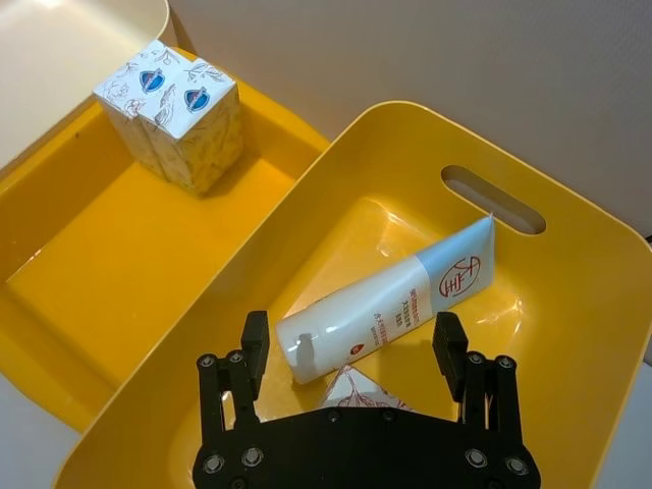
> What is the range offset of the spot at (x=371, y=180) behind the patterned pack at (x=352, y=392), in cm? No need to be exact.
7
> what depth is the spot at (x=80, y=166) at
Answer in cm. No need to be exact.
31
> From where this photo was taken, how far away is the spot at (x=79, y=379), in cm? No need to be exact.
27
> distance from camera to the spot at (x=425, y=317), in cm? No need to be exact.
31
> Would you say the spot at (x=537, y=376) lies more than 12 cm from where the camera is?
yes
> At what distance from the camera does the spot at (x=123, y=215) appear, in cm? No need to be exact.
34
